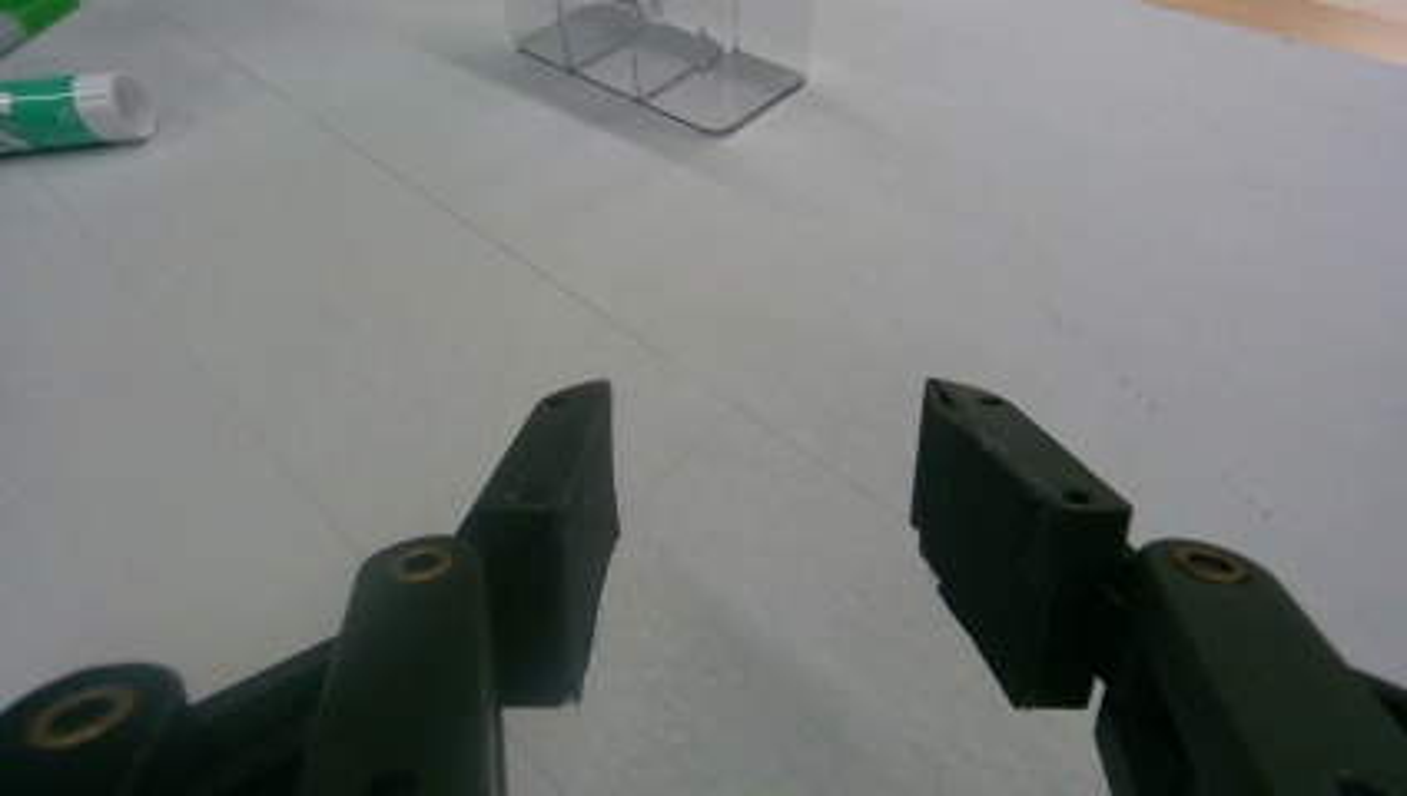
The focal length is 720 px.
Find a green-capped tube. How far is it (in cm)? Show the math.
Pixel: (91, 107)
Edges: (73, 79), (79, 145)
Size in the image = √((79 − 73)² + (145 − 79)²) = 66 px
Actual size ≈ 2.4 cm
Distance = focal length × actual size ÷ size in the image = 720 × 2.4 ÷ 66 = 26.2 cm
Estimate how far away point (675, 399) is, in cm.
19.5
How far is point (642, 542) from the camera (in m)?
0.169
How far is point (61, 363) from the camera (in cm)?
21.5
